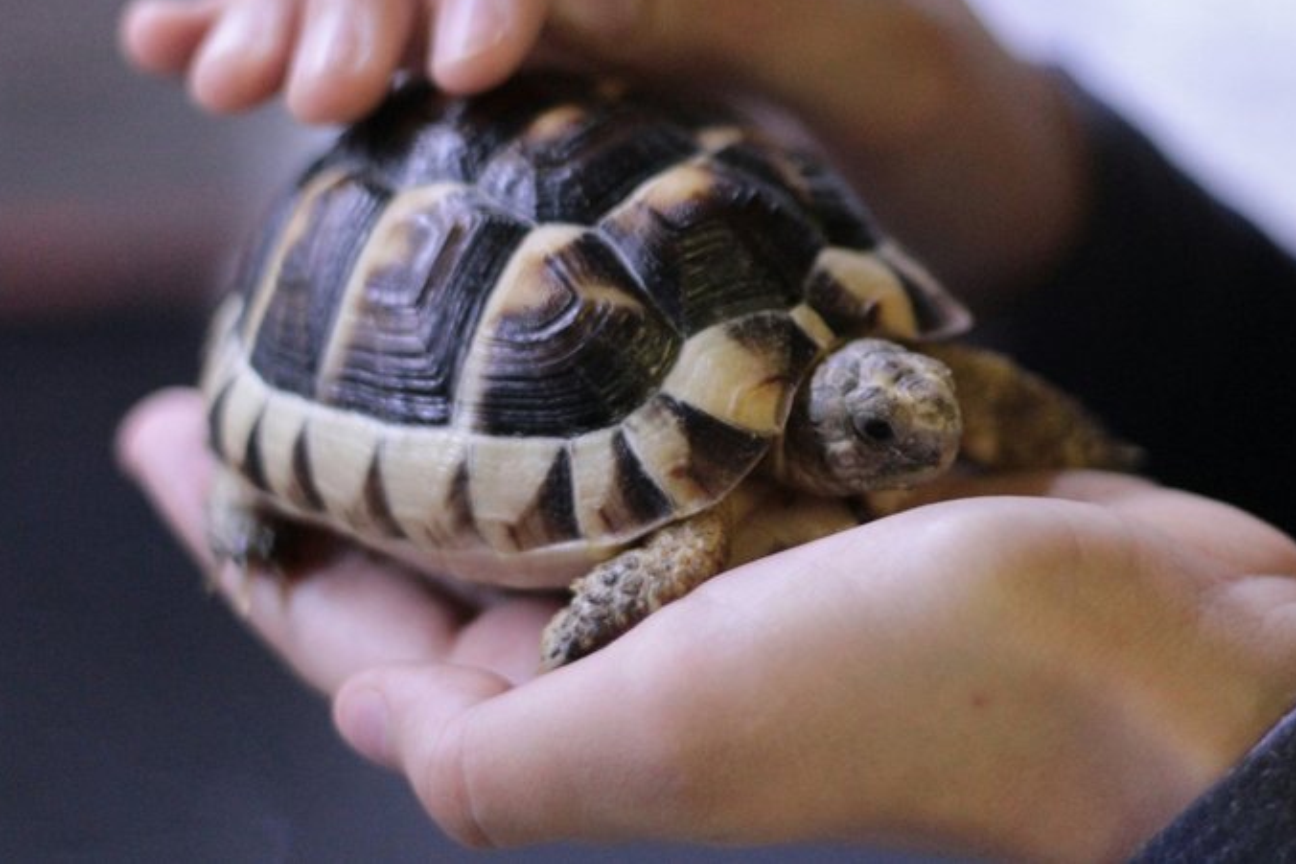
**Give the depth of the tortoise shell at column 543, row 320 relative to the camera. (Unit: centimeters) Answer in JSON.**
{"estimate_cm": 29.5}

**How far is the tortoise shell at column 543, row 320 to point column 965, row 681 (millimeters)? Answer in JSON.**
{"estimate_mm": 78}

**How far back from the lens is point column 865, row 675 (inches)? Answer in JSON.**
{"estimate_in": 10.0}

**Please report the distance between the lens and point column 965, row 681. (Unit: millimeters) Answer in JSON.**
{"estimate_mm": 255}

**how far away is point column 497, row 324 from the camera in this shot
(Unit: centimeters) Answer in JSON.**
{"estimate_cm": 29.8}

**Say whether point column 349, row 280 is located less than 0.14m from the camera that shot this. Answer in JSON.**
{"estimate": false}

